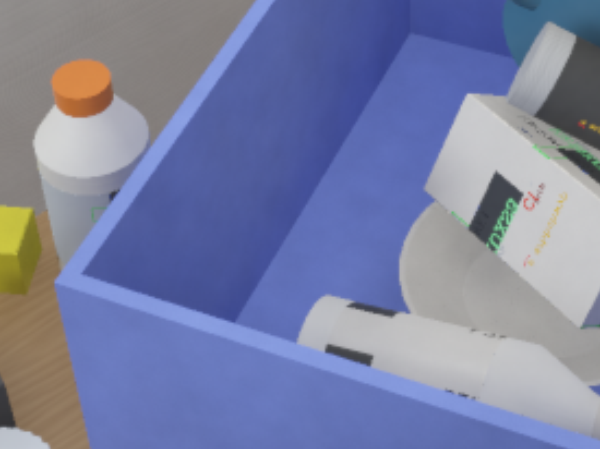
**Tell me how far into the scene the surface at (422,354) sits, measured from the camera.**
0.783 m

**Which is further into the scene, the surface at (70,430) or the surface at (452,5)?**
the surface at (452,5)

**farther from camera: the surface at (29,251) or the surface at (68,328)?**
the surface at (29,251)

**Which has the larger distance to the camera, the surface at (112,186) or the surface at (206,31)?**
the surface at (206,31)

